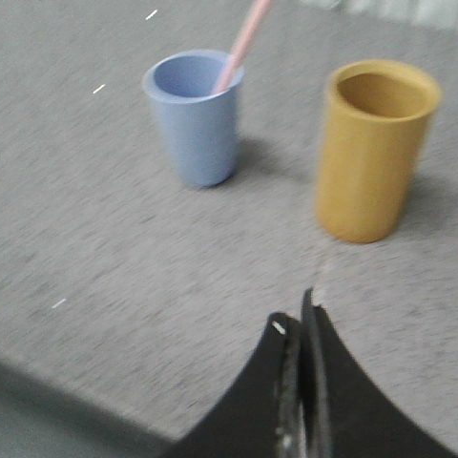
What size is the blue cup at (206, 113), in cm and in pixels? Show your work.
Actual span ≈ 11.8 cm
Edges: (182, 52), (230, 173)
Span in the image = √((230 - 182)² + (173 - 52)²) = 130 px
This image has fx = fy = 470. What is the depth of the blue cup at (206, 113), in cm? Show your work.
Depth = focal length · actual span / span in the image = 470 · 11.8 / 130 = 42.7 cm
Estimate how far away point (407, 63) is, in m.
0.63
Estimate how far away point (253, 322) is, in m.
0.36
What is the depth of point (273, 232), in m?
0.43
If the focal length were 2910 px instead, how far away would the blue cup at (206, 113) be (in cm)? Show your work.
Depth = focal length · actual span / span in the image = 2910 · 11.8 / 130 = 264.1 cm
